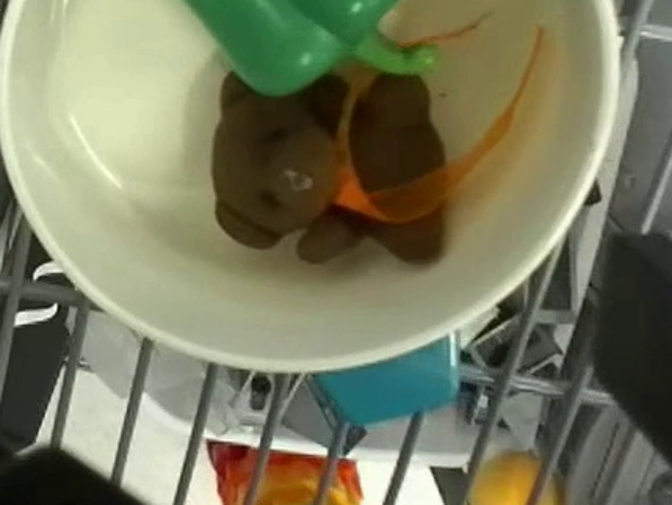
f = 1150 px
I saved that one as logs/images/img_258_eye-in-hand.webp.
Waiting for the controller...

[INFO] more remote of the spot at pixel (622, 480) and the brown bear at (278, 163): The spot at pixel (622, 480)
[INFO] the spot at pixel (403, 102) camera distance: 26.9 centimeters
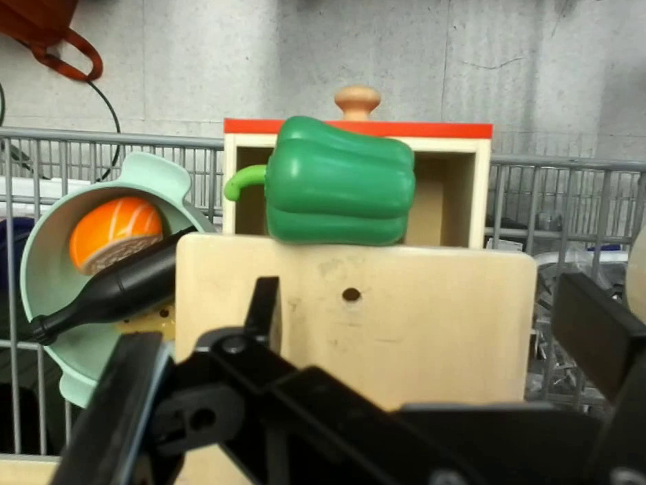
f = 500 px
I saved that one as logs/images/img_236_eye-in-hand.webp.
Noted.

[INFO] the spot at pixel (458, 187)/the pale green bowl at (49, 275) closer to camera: The spot at pixel (458, 187)
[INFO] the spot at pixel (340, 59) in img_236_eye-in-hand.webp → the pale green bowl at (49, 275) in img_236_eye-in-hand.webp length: 79.7 centimeters
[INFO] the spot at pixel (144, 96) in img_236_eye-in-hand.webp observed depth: 102.5 centimeters
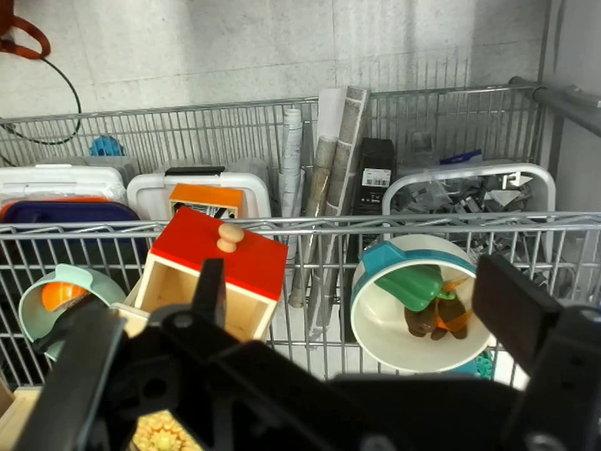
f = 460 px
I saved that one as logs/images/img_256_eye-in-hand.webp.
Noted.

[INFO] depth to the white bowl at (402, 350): 44.6 centimeters
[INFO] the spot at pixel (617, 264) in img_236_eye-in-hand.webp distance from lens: 72.4 centimeters
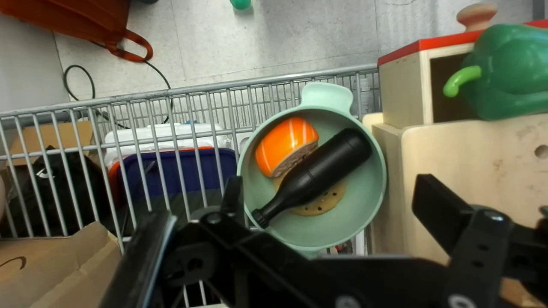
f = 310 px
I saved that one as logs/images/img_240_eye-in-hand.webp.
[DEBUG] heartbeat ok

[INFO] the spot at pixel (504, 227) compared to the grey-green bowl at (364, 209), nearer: The spot at pixel (504, 227)
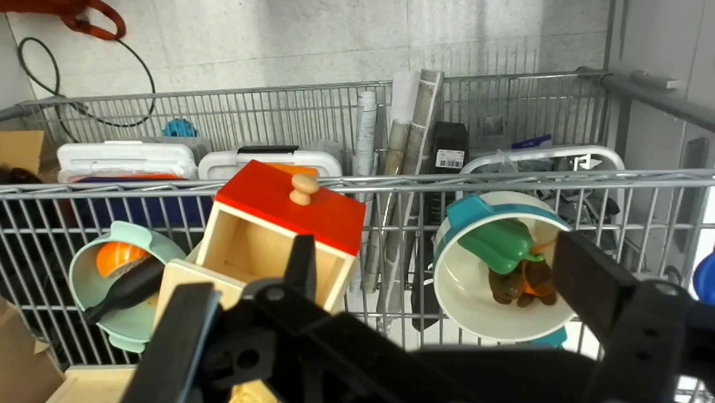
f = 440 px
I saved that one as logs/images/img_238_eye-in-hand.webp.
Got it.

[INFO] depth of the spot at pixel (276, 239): 41.8 centimeters
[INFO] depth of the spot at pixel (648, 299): 11.1 centimeters
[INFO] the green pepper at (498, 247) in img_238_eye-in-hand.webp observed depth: 36.5 centimeters
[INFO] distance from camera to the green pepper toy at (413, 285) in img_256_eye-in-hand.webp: 41.7 centimeters
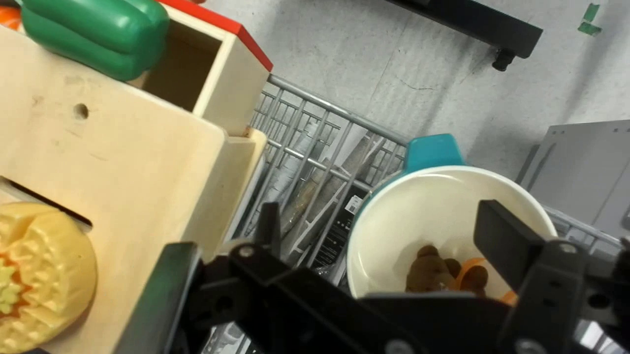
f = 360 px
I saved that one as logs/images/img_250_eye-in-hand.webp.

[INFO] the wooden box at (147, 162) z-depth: 17.8 centimeters
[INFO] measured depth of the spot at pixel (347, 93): 96.3 centimeters
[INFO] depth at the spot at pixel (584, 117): 90.7 centimeters
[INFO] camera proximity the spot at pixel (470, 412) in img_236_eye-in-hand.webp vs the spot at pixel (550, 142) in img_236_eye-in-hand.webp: The spot at pixel (470, 412) in img_236_eye-in-hand.webp
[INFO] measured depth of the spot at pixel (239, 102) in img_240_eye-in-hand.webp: 93.3 centimeters
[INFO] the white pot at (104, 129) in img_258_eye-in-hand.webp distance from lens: 25.5 centimeters
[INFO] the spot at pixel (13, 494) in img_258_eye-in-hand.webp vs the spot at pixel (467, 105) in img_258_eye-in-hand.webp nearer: The spot at pixel (13, 494) in img_258_eye-in-hand.webp
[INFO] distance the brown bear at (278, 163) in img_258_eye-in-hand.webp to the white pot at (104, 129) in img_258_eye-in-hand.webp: 4.1 centimeters
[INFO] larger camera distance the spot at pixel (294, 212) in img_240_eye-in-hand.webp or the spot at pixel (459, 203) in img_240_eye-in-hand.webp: The spot at pixel (294, 212) in img_240_eye-in-hand.webp
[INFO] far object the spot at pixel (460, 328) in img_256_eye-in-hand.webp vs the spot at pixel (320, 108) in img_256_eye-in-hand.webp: The spot at pixel (320, 108) in img_256_eye-in-hand.webp
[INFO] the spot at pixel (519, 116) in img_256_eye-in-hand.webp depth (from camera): 100.3 centimeters
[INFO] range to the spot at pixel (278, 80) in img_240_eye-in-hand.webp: 28.1 centimeters
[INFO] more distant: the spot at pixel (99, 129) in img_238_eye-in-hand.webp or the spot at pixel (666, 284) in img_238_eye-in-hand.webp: The spot at pixel (99, 129) in img_238_eye-in-hand.webp
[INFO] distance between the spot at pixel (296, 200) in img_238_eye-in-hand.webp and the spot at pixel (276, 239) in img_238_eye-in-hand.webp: 7.7 centimeters
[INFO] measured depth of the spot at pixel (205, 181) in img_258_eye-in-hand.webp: 27.6 centimeters
